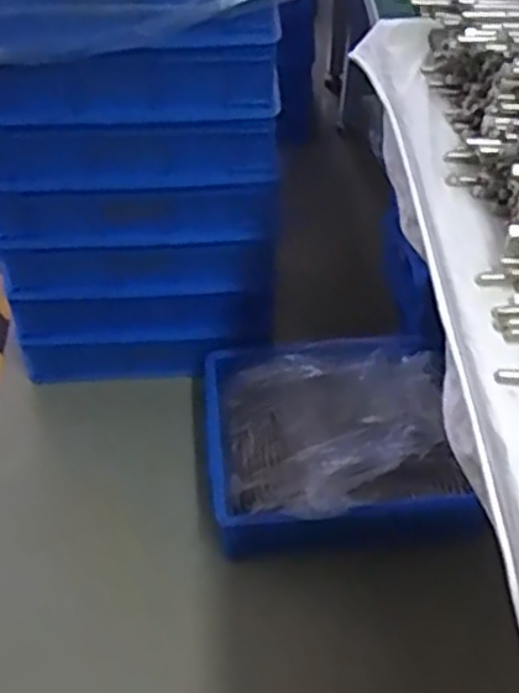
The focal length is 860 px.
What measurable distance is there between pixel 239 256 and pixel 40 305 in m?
0.319

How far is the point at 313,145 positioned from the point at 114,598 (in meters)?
1.083

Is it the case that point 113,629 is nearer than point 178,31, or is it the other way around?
point 178,31

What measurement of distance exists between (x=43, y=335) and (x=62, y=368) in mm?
75

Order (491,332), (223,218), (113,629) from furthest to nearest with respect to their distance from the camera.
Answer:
(113,629)
(223,218)
(491,332)

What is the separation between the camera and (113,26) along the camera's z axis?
964mm

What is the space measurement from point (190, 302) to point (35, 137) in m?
0.347

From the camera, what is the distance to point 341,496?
1161 millimetres

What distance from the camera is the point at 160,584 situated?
4.408 feet

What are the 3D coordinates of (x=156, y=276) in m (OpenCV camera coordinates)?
(-0.153, -0.104, 1.278)

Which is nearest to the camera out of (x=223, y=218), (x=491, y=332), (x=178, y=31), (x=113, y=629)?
(x=491, y=332)

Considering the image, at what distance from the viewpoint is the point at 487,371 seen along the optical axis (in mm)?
513

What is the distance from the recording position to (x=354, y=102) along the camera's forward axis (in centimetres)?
185.0

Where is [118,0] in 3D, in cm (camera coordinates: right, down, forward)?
(-16.4, -39.9, 97.2)

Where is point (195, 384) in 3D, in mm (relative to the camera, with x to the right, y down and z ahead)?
(-102, 60, 1398)

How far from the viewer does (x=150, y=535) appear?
54.17 inches

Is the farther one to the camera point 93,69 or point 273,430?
point 273,430

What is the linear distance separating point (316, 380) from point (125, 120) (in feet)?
1.504

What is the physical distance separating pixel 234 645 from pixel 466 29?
0.932m

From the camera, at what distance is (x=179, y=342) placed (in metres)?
1.356

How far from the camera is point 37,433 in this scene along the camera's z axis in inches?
55.67

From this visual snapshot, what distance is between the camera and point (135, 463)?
1411 millimetres

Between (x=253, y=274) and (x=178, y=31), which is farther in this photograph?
(x=253, y=274)
